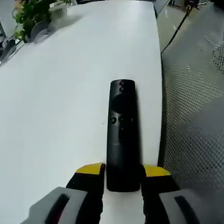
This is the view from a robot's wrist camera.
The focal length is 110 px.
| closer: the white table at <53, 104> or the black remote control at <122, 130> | black remote control |
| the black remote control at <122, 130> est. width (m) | 0.038 |
